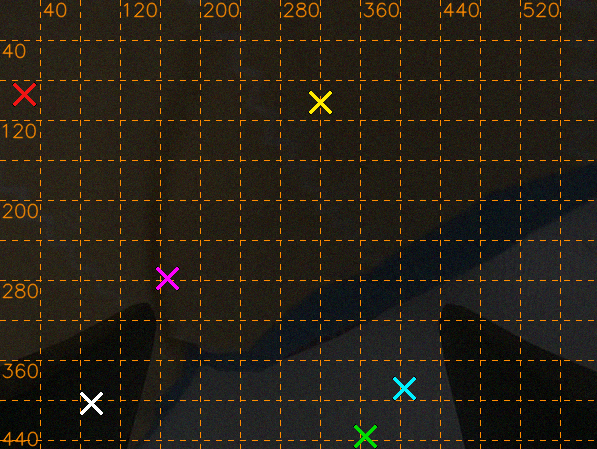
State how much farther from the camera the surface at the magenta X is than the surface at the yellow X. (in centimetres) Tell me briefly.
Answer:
By about 4.0 cm.
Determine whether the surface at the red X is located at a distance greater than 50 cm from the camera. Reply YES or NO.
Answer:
NO
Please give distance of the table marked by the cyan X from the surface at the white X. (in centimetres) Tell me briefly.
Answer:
Estimated: 31.1 cm.
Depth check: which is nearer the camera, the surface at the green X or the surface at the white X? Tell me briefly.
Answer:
The surface at the white X, I think.
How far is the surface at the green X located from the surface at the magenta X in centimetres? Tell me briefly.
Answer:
I'd say 22.2 cm.
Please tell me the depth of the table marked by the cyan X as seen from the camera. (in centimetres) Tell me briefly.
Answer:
Depth: 37.4 cm.
